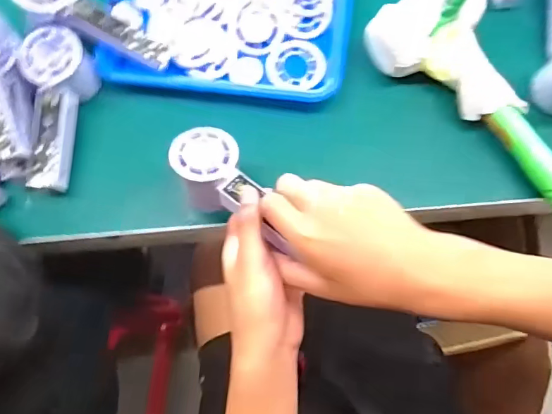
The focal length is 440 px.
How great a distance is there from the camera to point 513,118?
1.406 ft

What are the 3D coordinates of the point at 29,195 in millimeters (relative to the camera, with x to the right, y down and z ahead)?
(-247, -10, 458)

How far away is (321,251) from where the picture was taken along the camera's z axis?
301 mm

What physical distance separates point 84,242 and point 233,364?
0.718 ft

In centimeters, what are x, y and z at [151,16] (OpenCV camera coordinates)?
(-13.6, -20.6, 51.5)

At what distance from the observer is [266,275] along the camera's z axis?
1.071 ft

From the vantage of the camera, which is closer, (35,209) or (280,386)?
(280,386)

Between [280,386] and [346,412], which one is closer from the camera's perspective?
[280,386]

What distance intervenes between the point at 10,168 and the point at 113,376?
0.33m

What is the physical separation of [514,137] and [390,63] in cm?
14.1

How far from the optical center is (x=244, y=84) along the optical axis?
485 mm

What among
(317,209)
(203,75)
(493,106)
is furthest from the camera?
(203,75)

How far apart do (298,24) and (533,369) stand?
2.171 ft

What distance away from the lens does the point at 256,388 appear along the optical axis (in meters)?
0.33

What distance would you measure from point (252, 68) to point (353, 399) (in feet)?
1.31

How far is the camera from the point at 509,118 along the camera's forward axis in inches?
16.89

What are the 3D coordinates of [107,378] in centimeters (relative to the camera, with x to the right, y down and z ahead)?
(-23.5, 24.2, 61.0)

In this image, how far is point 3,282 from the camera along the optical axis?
361 millimetres

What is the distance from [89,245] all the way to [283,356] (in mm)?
245

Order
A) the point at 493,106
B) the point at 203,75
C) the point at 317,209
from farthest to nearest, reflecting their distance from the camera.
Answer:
the point at 203,75 → the point at 493,106 → the point at 317,209

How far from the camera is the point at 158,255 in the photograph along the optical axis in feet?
3.82

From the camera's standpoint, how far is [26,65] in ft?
1.49

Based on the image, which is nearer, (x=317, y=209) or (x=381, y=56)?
(x=317, y=209)
